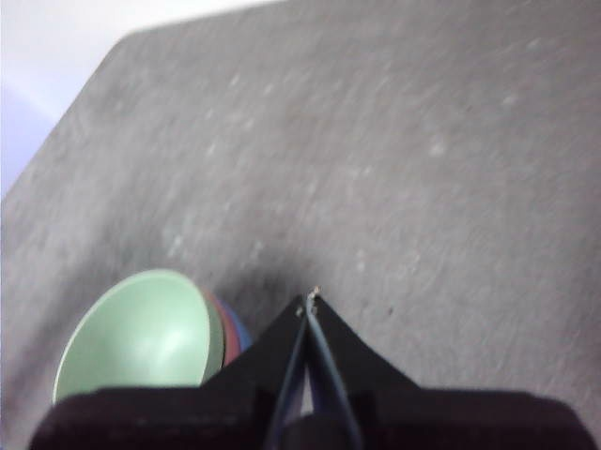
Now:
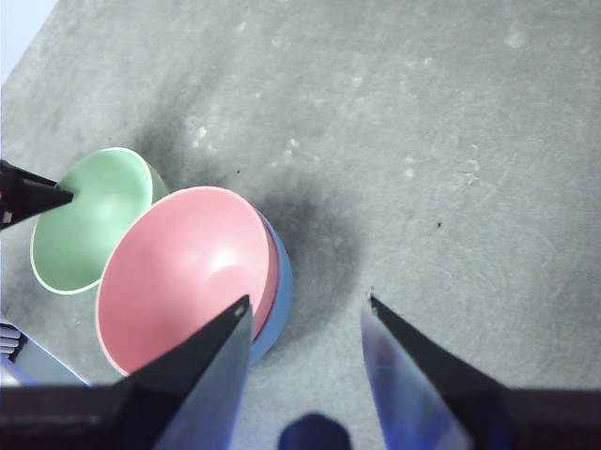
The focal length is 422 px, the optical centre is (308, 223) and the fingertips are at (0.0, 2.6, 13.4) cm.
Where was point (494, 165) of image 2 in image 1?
[432, 254]
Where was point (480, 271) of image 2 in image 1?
[430, 352]
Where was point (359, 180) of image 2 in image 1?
[318, 275]
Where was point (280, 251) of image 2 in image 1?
[242, 338]
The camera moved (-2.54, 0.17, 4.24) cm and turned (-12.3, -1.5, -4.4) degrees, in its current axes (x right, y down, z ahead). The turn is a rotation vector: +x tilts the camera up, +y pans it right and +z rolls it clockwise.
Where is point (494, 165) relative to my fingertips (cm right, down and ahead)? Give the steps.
Match in image 1: (432, 254)
Lens distortion: small
With the camera's turn undone = (432, 254) rotated by (12.3, 1.5, 4.4) degrees = (445, 173)
Disparity in x = 445 − 494 = -49 px
Pixels from centre = 445 − 308 = 137 px
Depth = (focal length × move right − pixels from centre × move ahead) / disparity = (422 × (-2.54) − 137 × 4.24) / (-49) = (-1071.88 − 580.88) / (-49) = -1652.76 / (-49) = 33.7 cm
Right of the camera = (x − centre x) × depth / focal length = (494 − 308) × 33.7 / 422 = 14.9 cm
Down from the camera = (y − centre y) × depth / focal length = (165 − 223) × 33.7 / 422 = -4.6 cm
Offset = (right, down, depth) − fingertips = (14.9, -4.6, 33.7) − (0.0, 2.6, 13.4) = (14.9, -7.2, 20.3) cm
Between the fingers? no
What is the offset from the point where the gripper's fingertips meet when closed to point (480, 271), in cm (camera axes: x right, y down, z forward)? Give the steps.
Match in image 1: (430, 352)
Lens distortion: small
With the camera's turn undone = (430, 352) rotated by (12.3, 1.5, 4.4) degrees = (430, 267)
Disparity in x = 430 − 480 = -50 px
Pixels from centre = 430 − 308 = 122 px
Depth = (focal length × move right − pixels from centre × move ahead) / disparity = (422 × (-2.54) − 122 × 4.24) / (-50) = (-1071.88 − 517.28) / (-50) = -1589.16 / (-50) = 31.8 cm
Right of the camera = (x − centre x) × depth / focal length = (480 − 308) × 31.8 / 422 = 13.0 cm
Down from the camera = (y − centre y) × depth / focal length = (271 − 223) × 31.8 / 422 = 3.6 cm
Offset = (right, down, depth) − fingertips = (13.0, 3.6, 31.8) − (0.0, 2.6, 13.4) = (13.0, 1.0, 18.4) cm
Between the fingers? no
